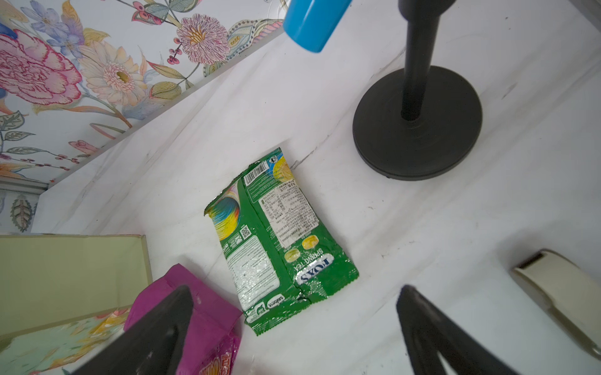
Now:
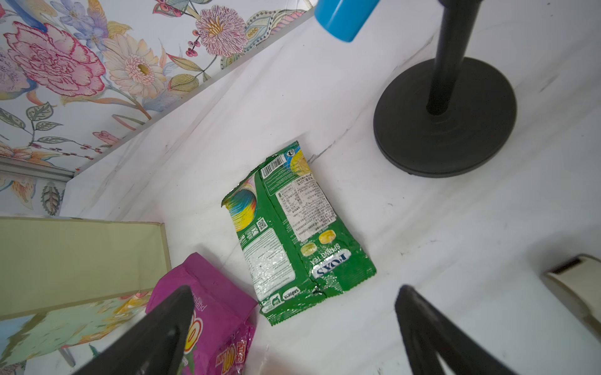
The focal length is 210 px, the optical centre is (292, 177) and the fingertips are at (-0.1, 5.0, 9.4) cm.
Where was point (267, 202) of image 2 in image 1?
[250, 209]
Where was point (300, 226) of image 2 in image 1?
[284, 232]
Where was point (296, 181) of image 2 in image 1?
[279, 187]
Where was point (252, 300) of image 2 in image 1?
[236, 310]
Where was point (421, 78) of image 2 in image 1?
[395, 86]
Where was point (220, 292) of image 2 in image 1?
[203, 304]
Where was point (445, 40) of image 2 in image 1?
[412, 50]
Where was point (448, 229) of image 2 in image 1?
[425, 230]
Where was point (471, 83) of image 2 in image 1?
[439, 90]
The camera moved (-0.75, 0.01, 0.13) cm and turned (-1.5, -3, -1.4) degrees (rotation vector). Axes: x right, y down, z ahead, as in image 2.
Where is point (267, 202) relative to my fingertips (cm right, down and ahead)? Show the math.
In image 1: (250, 209)
Lens distortion: small
With the camera's turn undone = (250, 209) rotated by (1.5, 3, 1.4) degrees = (261, 202)
Shift in x = 261 − 267 = -6 px, too small to triangulate
Estimated depth ≈ 24.6 cm
Right of the camera ≈ -3.0 cm
Down from the camera ≈ 2.7 cm
Offset = (right, down, depth) − fingertips = (-3.0, 2.7, 24.6) − (-0.1, 5.0, 9.4) = (-2.9, -2.3, 15.2) cm
Between the fingers? no
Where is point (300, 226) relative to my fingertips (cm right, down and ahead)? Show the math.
In image 1: (284, 232)
Lens distortion: small
With the camera's turn undone = (284, 232) rotated by (1.5, 3, 1.4) degrees = (294, 226)
Shift in x = 294 − 300 = -6 px, too small to triangulate
Estimated depth ≈ 22.3 cm
Right of the camera ≈ 0.9 cm
Down from the camera ≈ 4.8 cm
Offset = (right, down, depth) − fingertips = (0.9, 4.8, 22.3) − (-0.1, 5.0, 9.4) = (1.0, -0.2, 12.9) cm
Between the fingers? no
